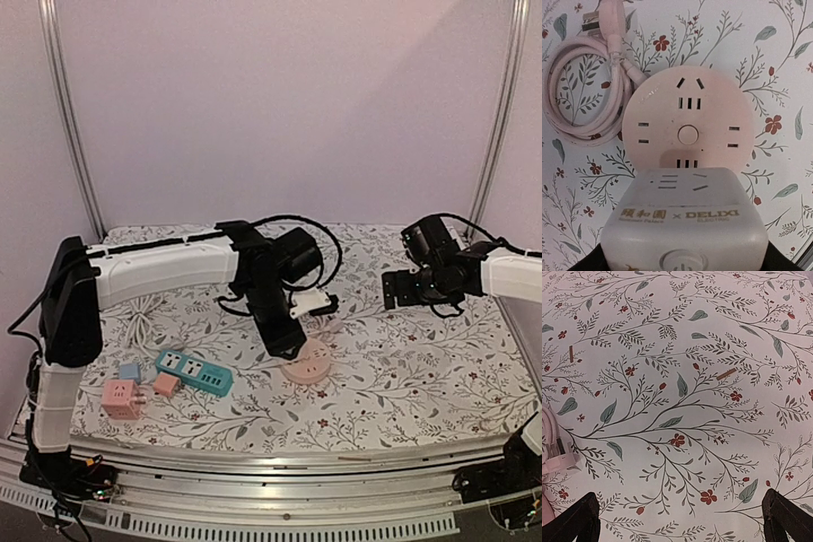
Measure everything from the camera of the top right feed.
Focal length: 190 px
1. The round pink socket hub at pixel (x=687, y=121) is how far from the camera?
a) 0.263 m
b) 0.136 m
b)
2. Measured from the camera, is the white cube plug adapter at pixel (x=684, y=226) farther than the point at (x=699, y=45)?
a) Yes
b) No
b)
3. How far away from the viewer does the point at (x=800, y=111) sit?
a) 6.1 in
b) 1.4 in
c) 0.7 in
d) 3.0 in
a)
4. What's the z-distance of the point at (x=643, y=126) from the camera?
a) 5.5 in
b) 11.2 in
a)
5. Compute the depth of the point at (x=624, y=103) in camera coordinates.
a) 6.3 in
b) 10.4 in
a)
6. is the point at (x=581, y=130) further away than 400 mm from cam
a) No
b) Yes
a)
